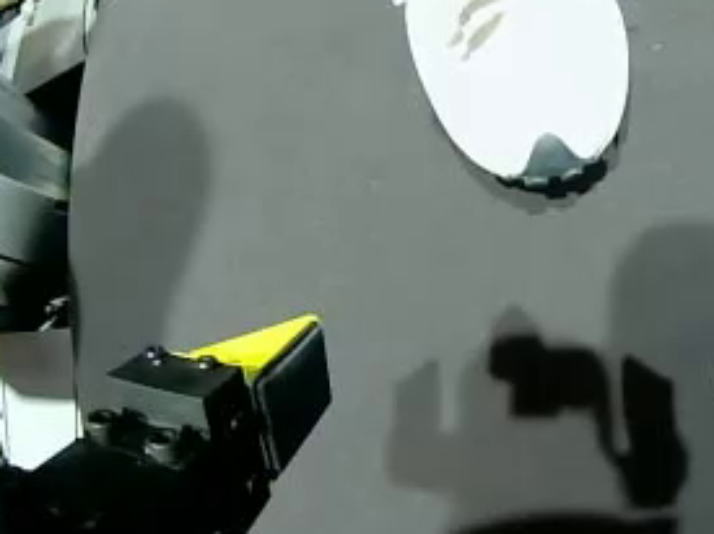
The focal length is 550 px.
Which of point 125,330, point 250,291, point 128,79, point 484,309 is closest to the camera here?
point 484,309

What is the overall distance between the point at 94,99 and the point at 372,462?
33.7 centimetres

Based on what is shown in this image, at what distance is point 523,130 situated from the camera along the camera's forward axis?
0.684 feet

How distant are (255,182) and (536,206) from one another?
16.2 cm

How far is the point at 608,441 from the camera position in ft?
0.745

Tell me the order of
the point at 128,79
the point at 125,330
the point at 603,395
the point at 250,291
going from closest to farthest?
the point at 603,395
the point at 250,291
the point at 125,330
the point at 128,79

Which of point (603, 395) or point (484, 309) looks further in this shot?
point (484, 309)

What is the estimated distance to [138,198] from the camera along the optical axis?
0.359 metres

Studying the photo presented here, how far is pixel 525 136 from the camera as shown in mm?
208

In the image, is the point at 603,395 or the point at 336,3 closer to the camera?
the point at 603,395

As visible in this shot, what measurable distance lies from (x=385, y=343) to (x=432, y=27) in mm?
154

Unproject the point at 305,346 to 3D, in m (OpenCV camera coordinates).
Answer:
(-0.011, 0.016, 0.112)

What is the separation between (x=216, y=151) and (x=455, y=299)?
17.6cm

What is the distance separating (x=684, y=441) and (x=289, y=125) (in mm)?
269

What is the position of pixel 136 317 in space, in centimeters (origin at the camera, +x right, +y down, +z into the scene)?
(-14.7, 4.0, 34.5)

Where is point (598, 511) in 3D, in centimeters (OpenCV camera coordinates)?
(10.1, 12.2, 22.5)

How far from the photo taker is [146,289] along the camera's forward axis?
0.344 m

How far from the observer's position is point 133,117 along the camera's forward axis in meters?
0.376

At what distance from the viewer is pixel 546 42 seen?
0.652ft

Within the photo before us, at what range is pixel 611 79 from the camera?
0.647 ft

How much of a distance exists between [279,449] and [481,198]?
19.5cm

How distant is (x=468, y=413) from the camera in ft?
0.836

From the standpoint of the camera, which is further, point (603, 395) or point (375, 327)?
point (375, 327)
